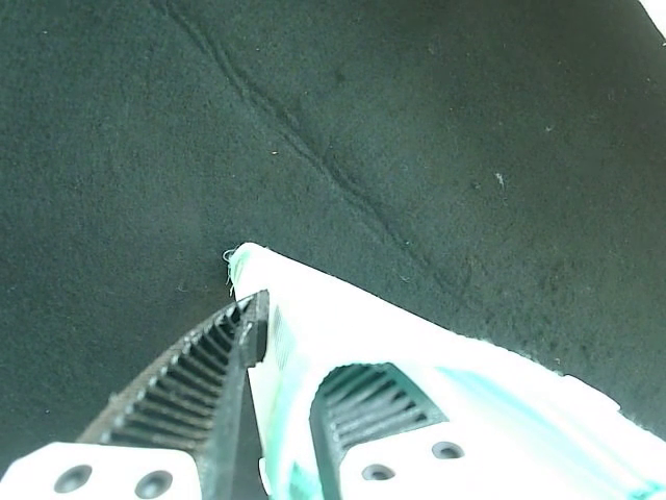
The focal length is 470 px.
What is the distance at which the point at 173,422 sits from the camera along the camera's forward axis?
89 mm

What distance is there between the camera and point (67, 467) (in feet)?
0.23

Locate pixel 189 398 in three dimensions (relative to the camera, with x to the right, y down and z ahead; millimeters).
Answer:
(-29, 30, 95)

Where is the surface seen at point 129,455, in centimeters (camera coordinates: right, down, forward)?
(-3.1, 3.2, 7.3)

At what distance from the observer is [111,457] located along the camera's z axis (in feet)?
0.24

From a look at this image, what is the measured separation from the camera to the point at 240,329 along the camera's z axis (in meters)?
0.12

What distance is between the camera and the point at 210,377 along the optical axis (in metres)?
0.10

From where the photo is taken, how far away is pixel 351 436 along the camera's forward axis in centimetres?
8.7

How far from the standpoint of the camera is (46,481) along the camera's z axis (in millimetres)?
69

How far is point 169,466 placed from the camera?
0.235 feet

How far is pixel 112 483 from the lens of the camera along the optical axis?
68 mm
